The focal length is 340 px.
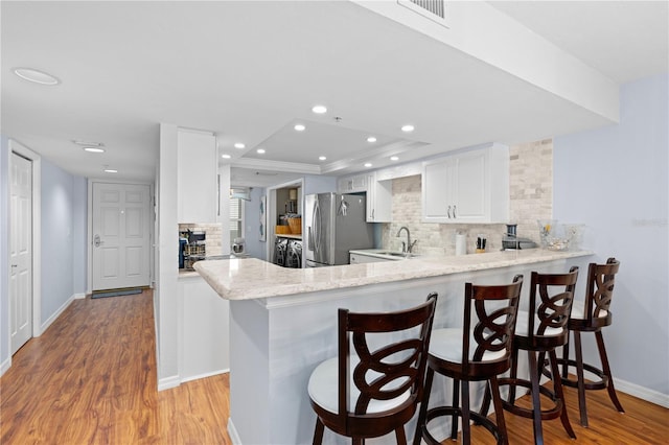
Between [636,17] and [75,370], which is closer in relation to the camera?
[636,17]

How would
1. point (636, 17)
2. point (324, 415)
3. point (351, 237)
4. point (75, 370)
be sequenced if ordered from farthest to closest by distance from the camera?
1. point (351, 237)
2. point (75, 370)
3. point (636, 17)
4. point (324, 415)

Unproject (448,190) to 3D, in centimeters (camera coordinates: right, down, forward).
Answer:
(131, -36, 388)

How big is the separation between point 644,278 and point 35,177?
6094 millimetres

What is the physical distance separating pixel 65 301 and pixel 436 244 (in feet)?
18.7

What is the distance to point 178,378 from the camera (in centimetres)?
283

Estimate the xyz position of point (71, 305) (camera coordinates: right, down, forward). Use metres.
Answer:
(-4.24, 1.34, 5.48)

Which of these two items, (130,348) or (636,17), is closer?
(636,17)

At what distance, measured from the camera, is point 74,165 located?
4758 millimetres

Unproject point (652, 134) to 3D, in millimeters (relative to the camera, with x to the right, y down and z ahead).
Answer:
(2385, -662, 2547)

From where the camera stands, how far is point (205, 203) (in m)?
2.98

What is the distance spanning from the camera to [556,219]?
309 centimetres

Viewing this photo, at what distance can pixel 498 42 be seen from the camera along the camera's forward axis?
1.75 meters

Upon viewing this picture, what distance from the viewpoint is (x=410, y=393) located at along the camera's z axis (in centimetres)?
138

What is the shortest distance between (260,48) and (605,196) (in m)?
2.92

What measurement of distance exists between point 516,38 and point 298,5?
1.30 meters

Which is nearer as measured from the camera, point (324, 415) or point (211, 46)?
point (324, 415)

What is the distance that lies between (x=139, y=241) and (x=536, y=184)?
6.80 metres

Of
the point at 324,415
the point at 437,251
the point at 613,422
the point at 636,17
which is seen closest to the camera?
the point at 324,415

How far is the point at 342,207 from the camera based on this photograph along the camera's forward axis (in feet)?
17.5

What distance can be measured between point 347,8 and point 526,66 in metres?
1.22

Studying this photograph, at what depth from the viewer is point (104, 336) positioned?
4000 millimetres

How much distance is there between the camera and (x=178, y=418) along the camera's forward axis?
2355 mm
